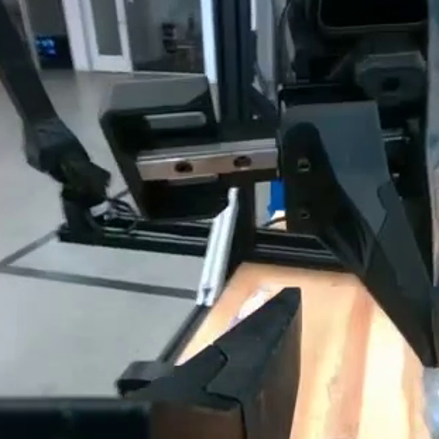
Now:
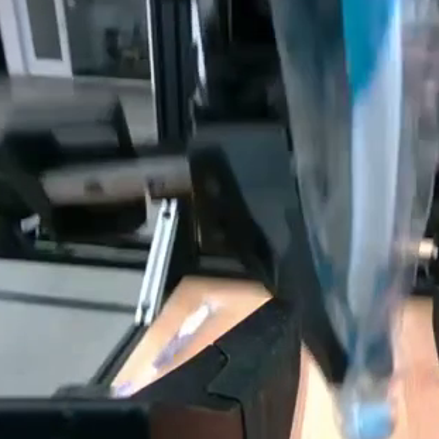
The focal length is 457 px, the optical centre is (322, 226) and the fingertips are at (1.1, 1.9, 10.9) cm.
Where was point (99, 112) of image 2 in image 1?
[190, 93]
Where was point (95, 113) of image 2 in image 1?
[186, 94]
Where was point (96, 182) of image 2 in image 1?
[186, 163]
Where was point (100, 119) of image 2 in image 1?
[190, 100]
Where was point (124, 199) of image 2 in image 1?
[212, 179]
